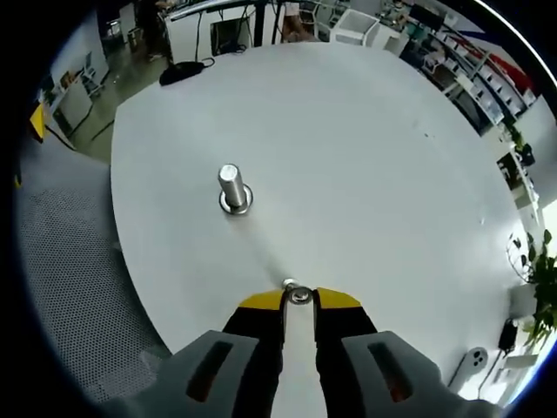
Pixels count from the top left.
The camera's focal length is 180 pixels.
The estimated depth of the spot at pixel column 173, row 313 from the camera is 14.7 centimeters.
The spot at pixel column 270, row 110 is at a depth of 26.6 centimeters.
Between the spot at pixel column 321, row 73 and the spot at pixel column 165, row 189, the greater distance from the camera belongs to the spot at pixel column 321, row 73.
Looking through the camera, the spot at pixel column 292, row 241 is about 19.6 centimeters away.
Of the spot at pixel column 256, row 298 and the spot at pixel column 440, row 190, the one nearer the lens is the spot at pixel column 256, row 298.
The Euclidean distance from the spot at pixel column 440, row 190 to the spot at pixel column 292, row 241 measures 29.9 centimeters.
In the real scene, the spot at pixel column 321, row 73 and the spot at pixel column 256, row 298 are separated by 45.2 centimeters, point to point.
